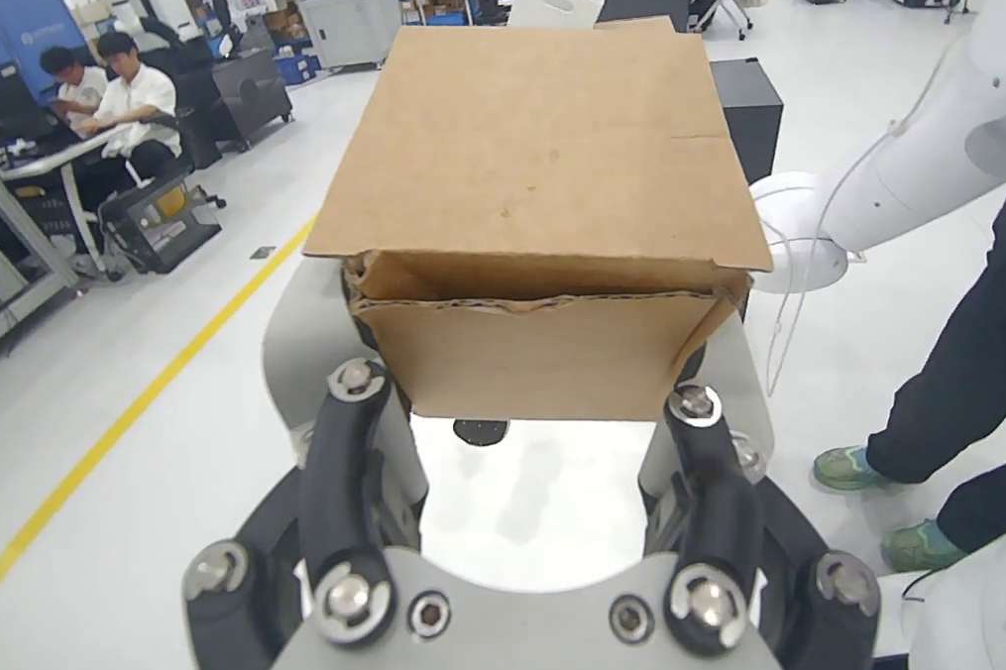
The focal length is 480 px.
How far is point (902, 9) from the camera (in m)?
4.706
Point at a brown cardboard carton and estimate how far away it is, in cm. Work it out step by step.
Pixel: (541, 219)
Edges: (313, 230), (756, 216)
Size in pixels = √((756 − 313)² + (230 − 216)²) = 443 px
Physical size ≈ 8.1 cm
Depth = focal length × physical size / size in pixels = 480 × 8.1 / 443 = 8.8 cm
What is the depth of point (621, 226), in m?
0.083
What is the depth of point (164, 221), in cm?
269.5
